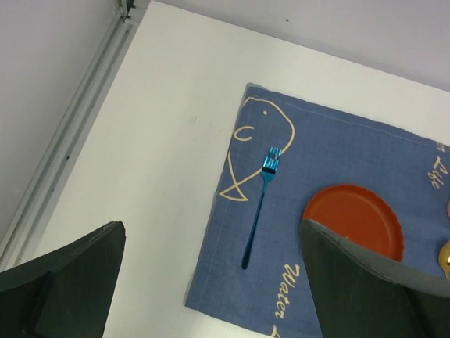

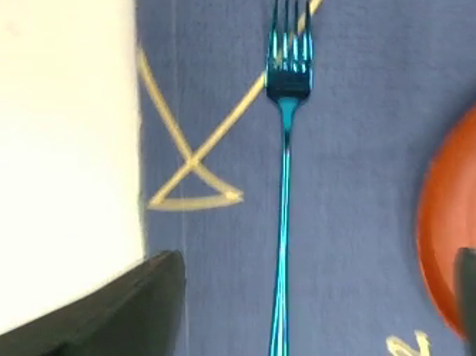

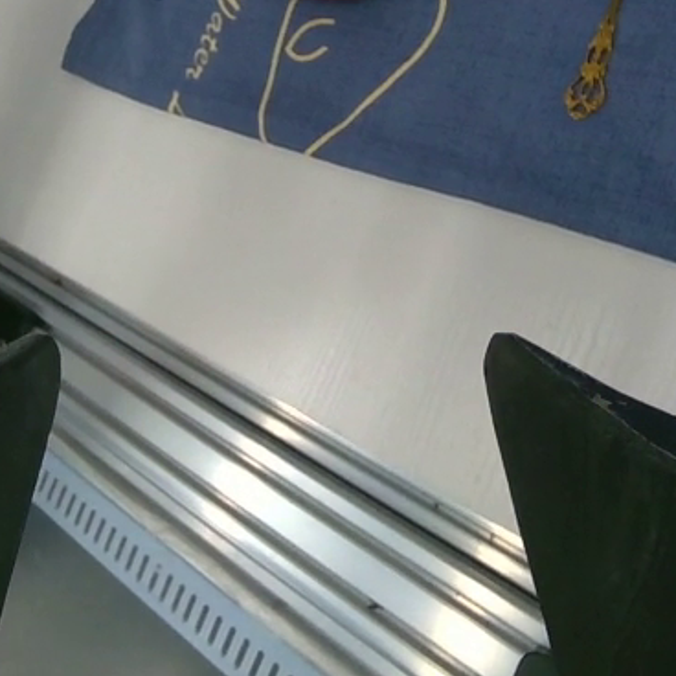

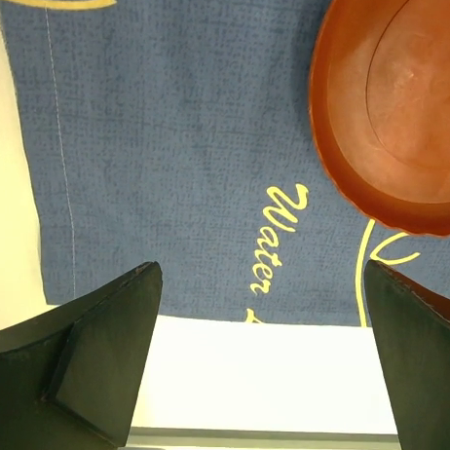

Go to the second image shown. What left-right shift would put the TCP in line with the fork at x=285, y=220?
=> left: 0.017 m
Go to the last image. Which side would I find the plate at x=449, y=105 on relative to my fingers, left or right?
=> right
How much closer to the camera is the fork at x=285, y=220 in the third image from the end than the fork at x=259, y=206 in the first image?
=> 0.207 m
